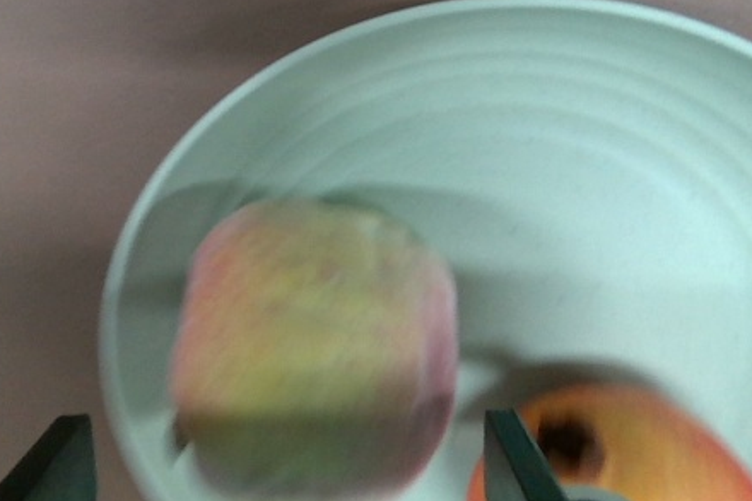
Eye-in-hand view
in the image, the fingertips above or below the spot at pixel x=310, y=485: Above.
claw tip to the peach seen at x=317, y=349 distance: 3.0 centimetres.
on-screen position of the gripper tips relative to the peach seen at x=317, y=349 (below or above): Below.
